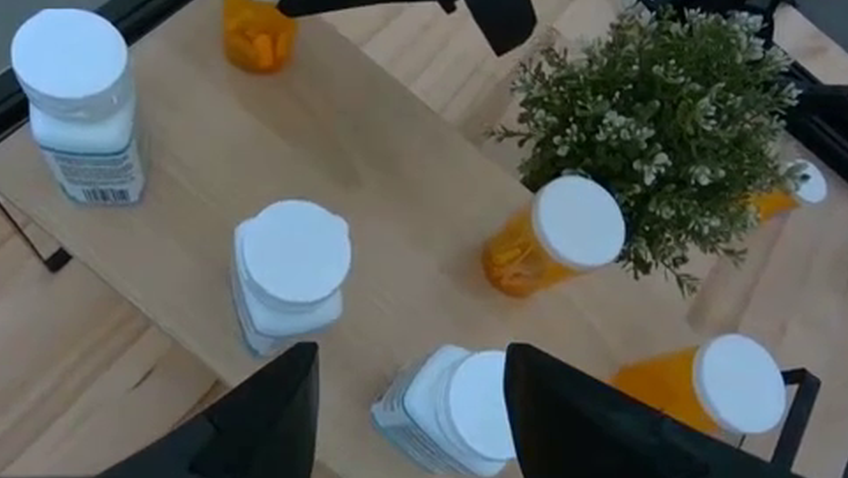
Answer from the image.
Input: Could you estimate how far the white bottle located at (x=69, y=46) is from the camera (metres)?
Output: 0.207 m
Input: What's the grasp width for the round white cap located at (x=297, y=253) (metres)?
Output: 0.038 m
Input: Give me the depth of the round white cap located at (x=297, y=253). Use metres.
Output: 0.207 m
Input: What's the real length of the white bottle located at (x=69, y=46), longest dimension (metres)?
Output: 0.086 m
